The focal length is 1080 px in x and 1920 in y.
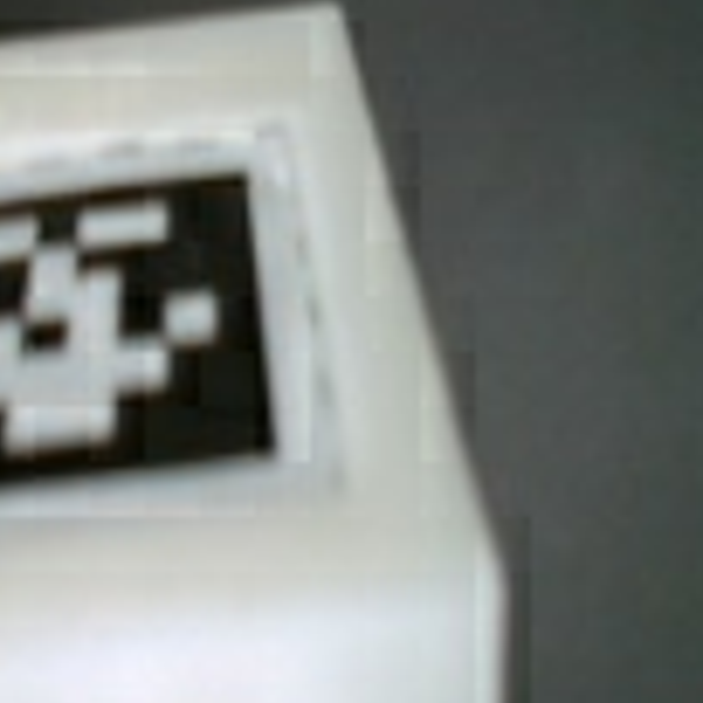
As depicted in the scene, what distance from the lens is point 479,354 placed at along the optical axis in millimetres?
171

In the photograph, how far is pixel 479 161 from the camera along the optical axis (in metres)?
0.163

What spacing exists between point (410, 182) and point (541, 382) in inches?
1.16

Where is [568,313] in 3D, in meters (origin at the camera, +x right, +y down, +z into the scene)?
(0.033, -0.003, 0.173)

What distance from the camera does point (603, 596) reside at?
0.186 m

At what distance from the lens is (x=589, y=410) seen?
0.178m

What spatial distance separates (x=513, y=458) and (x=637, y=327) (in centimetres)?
2.2

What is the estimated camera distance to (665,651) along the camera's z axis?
192 mm

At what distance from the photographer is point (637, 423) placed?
0.591 ft

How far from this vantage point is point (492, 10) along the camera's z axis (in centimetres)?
15.8

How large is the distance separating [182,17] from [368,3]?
0.026 metres

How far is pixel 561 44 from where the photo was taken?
0.532 ft

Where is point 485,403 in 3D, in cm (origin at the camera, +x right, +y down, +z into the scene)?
(2.1, 0.4, 17.3)

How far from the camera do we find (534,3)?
160mm

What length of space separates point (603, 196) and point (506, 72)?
20mm

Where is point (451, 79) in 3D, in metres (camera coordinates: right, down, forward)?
(0.014, -0.022, 0.159)
